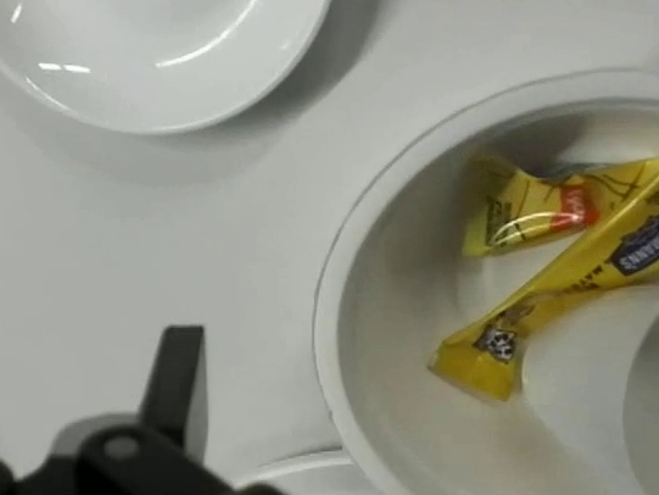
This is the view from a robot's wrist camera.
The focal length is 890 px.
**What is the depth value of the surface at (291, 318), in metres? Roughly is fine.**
0.31 m

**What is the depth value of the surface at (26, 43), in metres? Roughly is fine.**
0.27 m

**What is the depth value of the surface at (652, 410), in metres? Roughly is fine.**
0.25 m

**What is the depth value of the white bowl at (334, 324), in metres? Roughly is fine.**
0.25 m

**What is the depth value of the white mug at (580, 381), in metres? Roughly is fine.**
0.26 m

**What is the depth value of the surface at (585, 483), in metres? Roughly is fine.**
0.29 m

